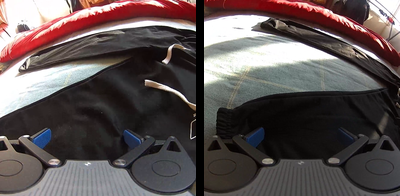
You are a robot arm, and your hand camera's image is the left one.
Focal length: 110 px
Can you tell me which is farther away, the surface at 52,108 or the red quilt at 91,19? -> red quilt at 91,19
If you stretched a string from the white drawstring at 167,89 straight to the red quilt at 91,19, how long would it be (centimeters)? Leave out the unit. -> 59.3
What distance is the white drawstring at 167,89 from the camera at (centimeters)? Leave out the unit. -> 15.7
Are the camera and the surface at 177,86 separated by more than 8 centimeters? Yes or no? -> yes
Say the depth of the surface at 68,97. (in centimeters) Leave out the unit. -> 22.0
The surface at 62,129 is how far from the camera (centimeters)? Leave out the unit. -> 17.5
